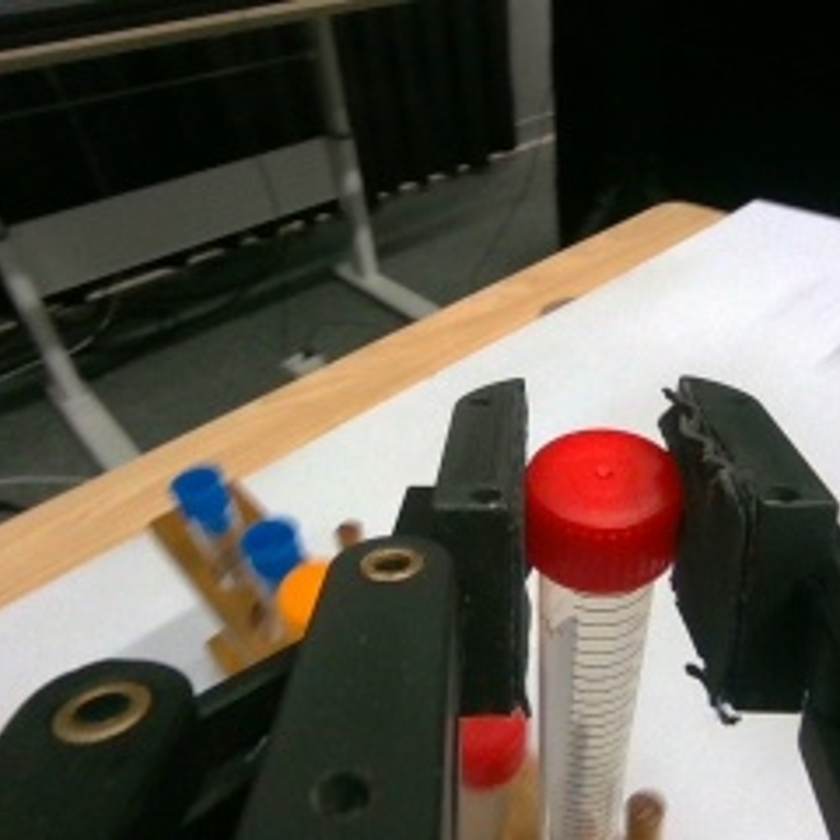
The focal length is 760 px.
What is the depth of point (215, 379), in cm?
167.7
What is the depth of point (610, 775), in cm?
12.1
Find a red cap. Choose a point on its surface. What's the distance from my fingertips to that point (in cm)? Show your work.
Where the fingertips would meet: pixel (593, 472), depth: about 11.4 cm
Red cap: pixel (603, 505), depth: about 8.6 cm
Ahead = object depth - fingertip depth = 8.6 - 11.4 = -2.8 cm
Right of the fingertips: about -0.1 cm
Down from the fingertips: about 0.2 cm
Distance = sqrt(ahead^2 + right^2 + down^2) = sqrt((-2.8)^2 + (-0.1)^2 + 0.2^2) = 2.8 cm
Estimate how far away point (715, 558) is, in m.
0.081
